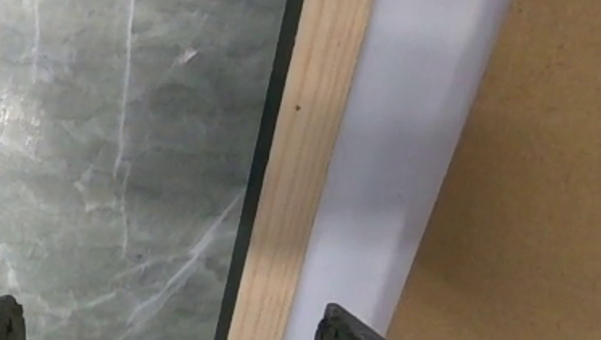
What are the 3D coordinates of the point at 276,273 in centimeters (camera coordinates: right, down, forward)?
(-0.7, 2.7, 18.2)

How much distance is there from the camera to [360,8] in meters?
0.162

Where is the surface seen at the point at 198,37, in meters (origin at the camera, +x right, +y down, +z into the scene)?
(-0.025, -0.032, 0.173)

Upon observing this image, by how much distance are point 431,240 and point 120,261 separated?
0.087 meters

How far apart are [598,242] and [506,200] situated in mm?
23

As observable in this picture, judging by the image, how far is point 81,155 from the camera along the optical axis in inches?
7.08

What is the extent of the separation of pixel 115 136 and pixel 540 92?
0.343 ft

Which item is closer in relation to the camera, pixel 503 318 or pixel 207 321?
pixel 503 318

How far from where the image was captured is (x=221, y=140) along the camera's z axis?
7.27 inches

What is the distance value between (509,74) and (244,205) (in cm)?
7.4

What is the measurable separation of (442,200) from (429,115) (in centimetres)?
2.4

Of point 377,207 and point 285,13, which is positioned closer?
point 285,13

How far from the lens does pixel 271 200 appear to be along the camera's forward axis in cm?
17.5

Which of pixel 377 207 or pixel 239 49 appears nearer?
pixel 239 49

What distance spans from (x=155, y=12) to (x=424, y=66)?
2.69 inches

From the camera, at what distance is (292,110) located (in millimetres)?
168

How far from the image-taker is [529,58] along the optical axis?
0.578 ft

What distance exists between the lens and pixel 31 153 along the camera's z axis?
0.581ft

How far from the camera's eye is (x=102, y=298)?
0.198 m

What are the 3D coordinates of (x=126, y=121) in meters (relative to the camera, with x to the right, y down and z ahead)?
(-0.045, -0.013, 0.178)

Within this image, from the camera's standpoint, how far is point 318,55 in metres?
0.164
